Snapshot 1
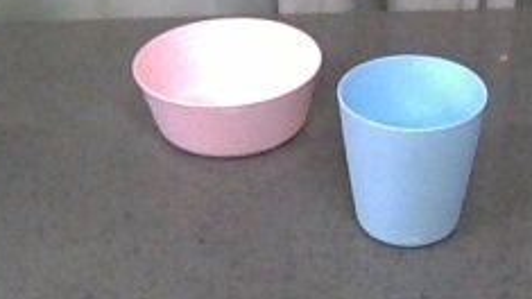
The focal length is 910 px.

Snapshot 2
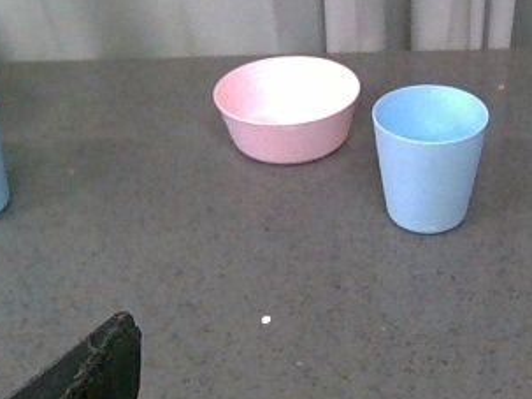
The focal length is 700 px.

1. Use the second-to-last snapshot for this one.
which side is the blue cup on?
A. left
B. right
B
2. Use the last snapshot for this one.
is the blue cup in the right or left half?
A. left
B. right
B
